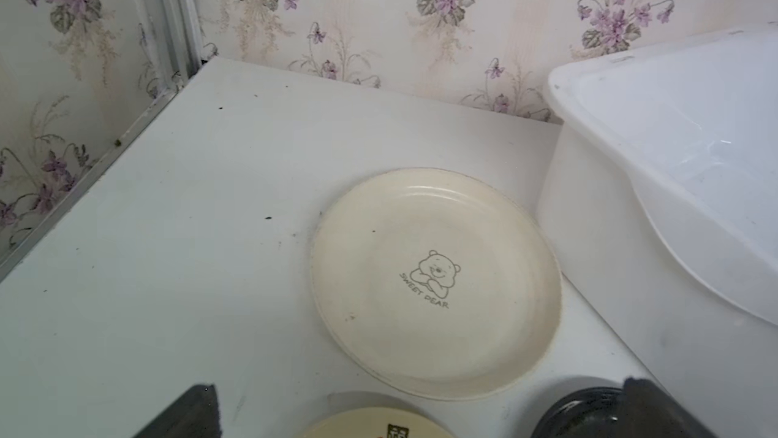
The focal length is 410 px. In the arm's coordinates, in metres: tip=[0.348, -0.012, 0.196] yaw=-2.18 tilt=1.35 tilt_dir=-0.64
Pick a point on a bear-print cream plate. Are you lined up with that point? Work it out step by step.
Bear-print cream plate: pixel (436, 275)
Going straight down, the gripper lands: below the image
Offset right in the image ≈ 0.040 m
Offset up in the image ≈ 0.175 m
Image right, in the arm's axes = (cos(yaw), sin(yaw)) = (cos(-2.18), sin(-2.18)) = (-0.572, -0.820)
Image up, in the arm's axes = (-sin(yaw), cos(yaw)) = (0.820, -0.572)
Move = offset right * image right + offset up * image up = 0.040 * (-0.572, -0.820) + 0.175 * (0.820, -0.572) = (0.121, -0.133) m
New position = tip + move = (0.348, -0.012) + (0.121, -0.133) = (0.469, -0.145) m
Distance to move = sqrt(0.121^2 + (-0.133)^2) = 0.180 m
Lined up (within 0.02 m)? 0.180 >= 0.02, so no
